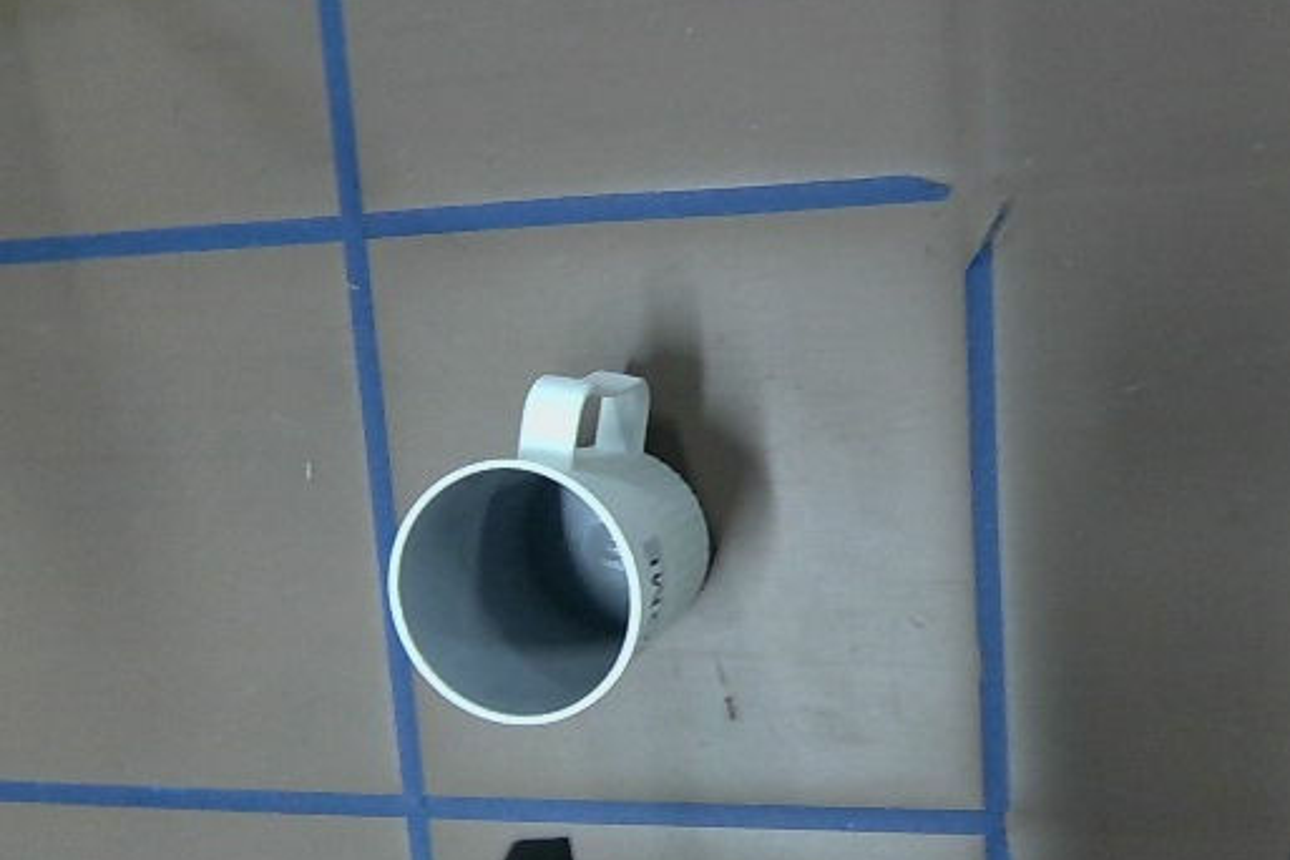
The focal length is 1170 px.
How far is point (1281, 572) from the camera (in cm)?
41.4
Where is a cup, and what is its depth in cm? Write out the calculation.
Location: (539, 564)
Opposite edges: (426, 680), (650, 456)
Size in the image = √((650 - 426)² + (680 - 456)²) = 317 px
True size ≈ 11.2 cm
Depth = focal length × true size / size in the image = 1170 × 11.2 / 317 = 41.3 cm
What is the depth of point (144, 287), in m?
0.473
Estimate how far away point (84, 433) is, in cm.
48.8
